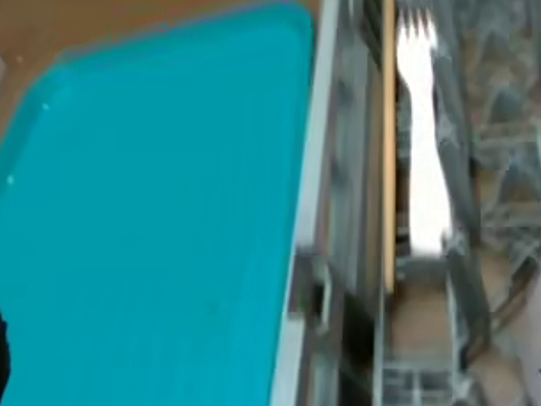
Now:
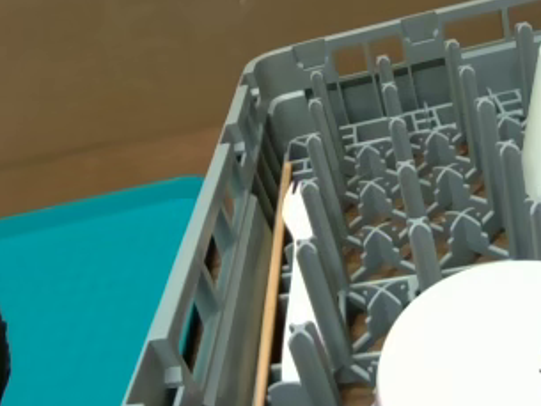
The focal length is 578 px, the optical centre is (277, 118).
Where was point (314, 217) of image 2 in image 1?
[443, 82]
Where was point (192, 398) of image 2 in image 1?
[337, 285]
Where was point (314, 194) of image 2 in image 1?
[445, 58]
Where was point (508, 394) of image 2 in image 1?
out of view
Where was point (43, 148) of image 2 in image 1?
out of view
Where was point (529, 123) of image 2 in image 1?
out of view
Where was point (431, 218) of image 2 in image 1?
out of view
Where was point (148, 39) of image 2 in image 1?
out of view
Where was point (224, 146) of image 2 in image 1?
out of view
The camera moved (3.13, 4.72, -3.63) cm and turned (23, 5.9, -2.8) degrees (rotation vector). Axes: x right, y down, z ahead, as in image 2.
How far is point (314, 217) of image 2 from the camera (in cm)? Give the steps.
In image 1: (443, 82)
Lens distortion: small
Without the rotation = (443, 82) rotated by (-23, -5.9, 2.8) degrees = (383, 327)
Shift in y = 327 - 217 = 110 px
Pixels from centre = 327 - 118 = 209 px
Depth = (focal length * move down - pixels from centre * move ahead) / shift = (578 * 4.72 - 209 * (-3.63)) / 110 = (2728.16 - (-758.67)) / 110 = 3486.83 / 110 = 31.7 cm
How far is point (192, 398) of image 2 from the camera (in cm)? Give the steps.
In image 1: (337, 285)
Lens distortion: small
Without the rotation = (337, 285) rotated by (-23, -5.9, 2.8) degrees = (267, 588)
Shift in y = 588 - 398 = 190 px
Pixels from centre = 588 - 118 = 470 px
Depth = (focal length * move down - pixels from centre * move ahead) / shift = (578 * 4.72 - 470 * (-3.63)) / 190 = (2728.16 - (-1706.1)) / 190 = 4434.26 / 190 = 23.3 cm
